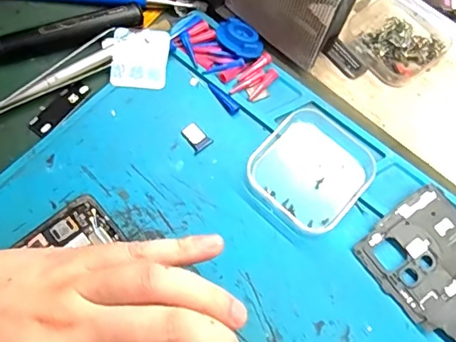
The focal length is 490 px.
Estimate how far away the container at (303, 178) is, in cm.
30.5
